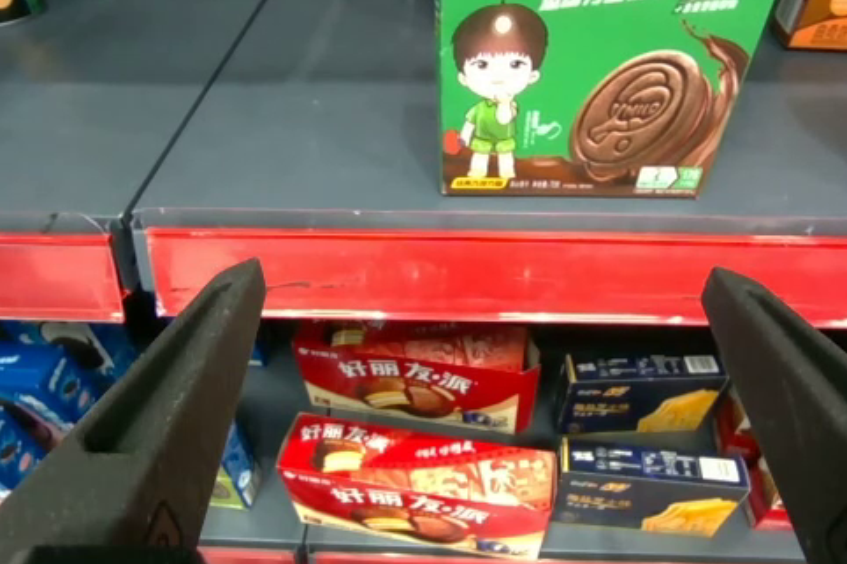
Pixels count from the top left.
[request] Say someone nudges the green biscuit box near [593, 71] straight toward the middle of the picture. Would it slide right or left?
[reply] left
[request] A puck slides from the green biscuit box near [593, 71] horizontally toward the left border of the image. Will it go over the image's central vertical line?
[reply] yes
